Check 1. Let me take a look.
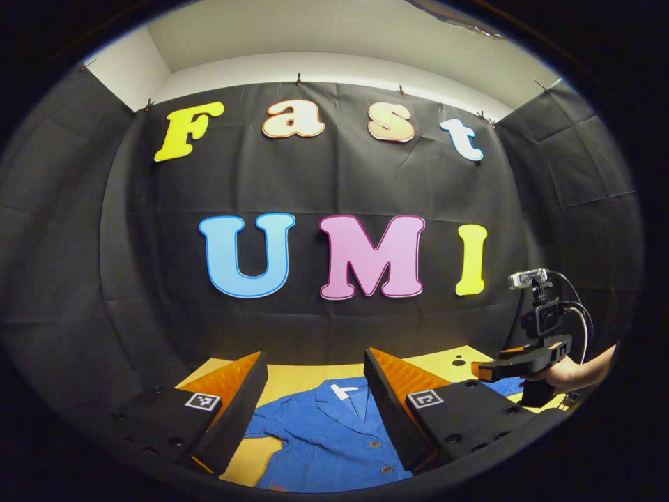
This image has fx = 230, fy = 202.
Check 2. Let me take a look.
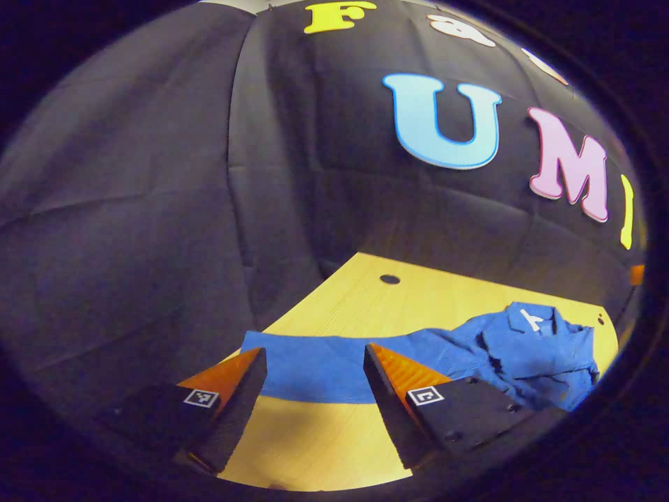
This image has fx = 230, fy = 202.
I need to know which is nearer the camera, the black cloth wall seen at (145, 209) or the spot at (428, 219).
black cloth wall seen at (145, 209)

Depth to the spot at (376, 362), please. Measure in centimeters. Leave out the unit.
11.3

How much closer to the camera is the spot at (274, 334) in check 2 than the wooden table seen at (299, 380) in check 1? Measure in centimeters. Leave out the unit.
31.1

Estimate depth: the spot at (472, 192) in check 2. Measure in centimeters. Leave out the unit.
46.6

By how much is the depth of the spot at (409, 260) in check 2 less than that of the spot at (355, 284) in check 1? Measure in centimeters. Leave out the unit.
10.4

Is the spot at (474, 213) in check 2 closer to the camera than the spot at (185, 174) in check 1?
Yep.

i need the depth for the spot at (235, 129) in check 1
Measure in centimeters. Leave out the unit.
66.1

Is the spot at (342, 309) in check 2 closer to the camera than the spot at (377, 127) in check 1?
Yep.

